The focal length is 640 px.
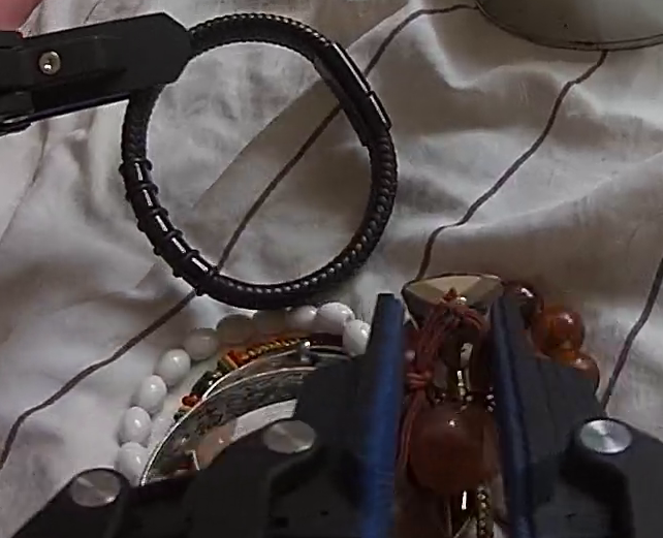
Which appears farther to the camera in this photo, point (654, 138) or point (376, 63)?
point (376, 63)

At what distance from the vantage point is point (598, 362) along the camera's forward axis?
4.95 inches

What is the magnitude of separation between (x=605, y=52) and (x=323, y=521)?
0.173 m

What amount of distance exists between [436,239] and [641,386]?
0.060m

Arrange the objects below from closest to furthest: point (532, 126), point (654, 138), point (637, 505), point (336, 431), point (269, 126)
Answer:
point (637, 505) < point (336, 431) < point (654, 138) < point (532, 126) < point (269, 126)

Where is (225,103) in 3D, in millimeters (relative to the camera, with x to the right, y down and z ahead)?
(-38, -56, 216)

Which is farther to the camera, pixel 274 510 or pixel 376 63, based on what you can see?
pixel 376 63

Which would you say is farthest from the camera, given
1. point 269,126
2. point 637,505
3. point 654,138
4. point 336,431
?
point 269,126

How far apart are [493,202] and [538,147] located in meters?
0.023

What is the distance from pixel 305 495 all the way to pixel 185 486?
1.8cm

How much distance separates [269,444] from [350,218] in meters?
0.096

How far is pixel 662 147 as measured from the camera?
0.141 m

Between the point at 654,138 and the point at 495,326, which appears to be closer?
the point at 495,326

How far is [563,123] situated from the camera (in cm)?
15.9

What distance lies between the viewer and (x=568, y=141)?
0.516 ft

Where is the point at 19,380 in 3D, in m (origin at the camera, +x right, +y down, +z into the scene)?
(-0.082, 0.031, 0.150)

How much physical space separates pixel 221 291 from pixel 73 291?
0.053 meters

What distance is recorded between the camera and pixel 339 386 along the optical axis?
0.096 metres

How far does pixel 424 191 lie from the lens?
16.5 centimetres

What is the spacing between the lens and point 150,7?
277 millimetres

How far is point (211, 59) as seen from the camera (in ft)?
0.772

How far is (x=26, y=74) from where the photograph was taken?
12.2 centimetres

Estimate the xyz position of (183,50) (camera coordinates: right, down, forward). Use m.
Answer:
(-0.041, -0.056, 0.159)
